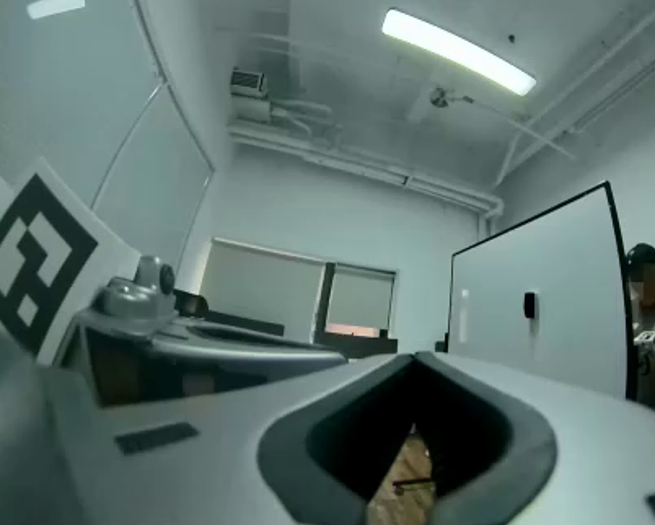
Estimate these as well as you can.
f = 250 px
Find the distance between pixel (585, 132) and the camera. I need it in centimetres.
129.7 cm
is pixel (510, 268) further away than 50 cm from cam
yes
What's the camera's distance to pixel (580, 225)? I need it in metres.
0.545 m
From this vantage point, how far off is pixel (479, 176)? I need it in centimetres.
278.7 cm
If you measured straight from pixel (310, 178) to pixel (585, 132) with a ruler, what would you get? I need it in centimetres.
309.8 cm
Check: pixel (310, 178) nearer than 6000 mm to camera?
yes
